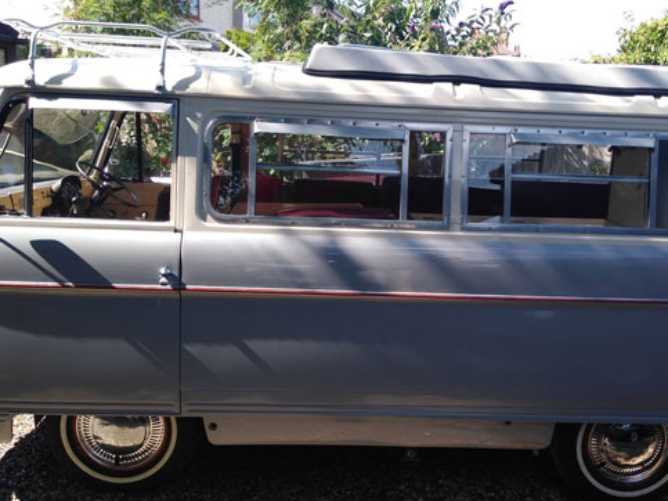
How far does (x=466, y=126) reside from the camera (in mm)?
3556

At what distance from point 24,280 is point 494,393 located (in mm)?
2439

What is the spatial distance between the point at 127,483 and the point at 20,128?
2.04 metres

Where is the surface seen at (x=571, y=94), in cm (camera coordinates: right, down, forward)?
(128, -84, 365)

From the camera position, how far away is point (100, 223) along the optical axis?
360 centimetres

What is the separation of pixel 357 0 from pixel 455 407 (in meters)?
5.27

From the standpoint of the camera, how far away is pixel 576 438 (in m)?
3.83

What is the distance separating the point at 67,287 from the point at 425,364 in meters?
1.84

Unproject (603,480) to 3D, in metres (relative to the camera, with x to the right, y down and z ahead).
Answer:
(1.54, 1.31, 3.90)

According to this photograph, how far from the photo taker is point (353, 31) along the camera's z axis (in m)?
7.49

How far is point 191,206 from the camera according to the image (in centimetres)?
358

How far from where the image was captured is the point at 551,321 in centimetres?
351

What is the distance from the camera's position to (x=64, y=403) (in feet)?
12.0

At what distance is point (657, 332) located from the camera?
3.50 metres

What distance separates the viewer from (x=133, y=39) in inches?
162

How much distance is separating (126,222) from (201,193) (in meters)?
0.41

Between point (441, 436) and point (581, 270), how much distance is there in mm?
1165

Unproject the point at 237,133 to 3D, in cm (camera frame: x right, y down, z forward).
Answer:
(-51, -61, 367)
